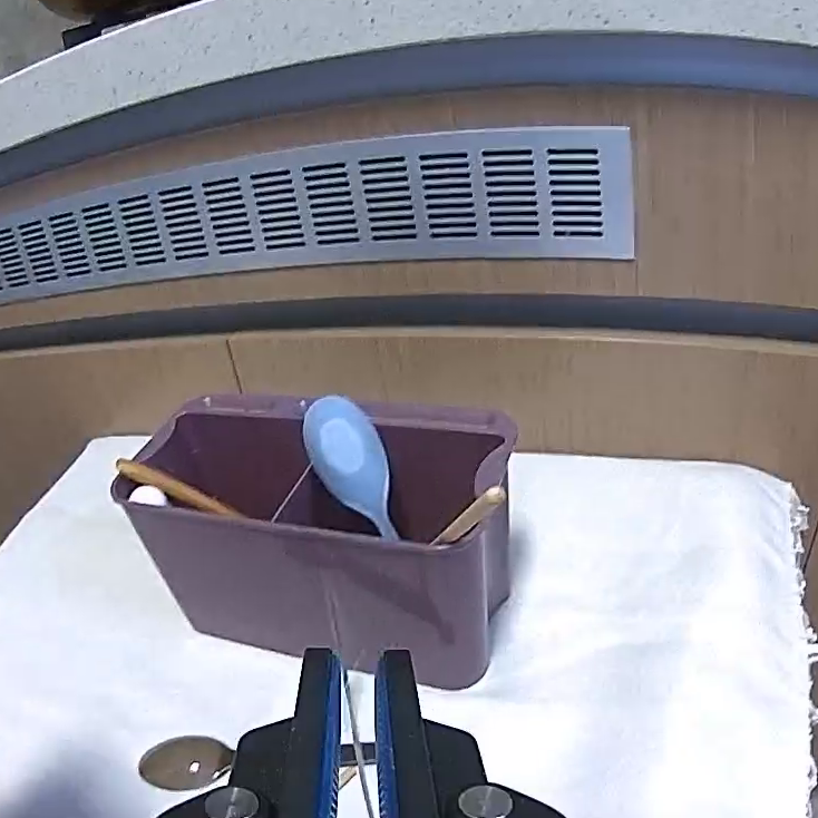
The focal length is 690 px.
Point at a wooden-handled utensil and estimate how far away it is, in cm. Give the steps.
Pixel: (493, 495)
Opposite edges: (439, 544), (503, 487)
Size in the image = sqrt((503 - 439)^2 + (544 - 487)^2) = 86 px
Real size ≈ 3.5 cm
Depth = focal length * real size / size in the image = 690 * 3.5 / 86 = 28.1 cm
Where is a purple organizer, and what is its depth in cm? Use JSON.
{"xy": [294, 576], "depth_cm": 31.0}
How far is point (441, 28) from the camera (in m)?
0.297
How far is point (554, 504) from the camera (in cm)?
42.3
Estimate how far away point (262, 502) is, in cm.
39.8
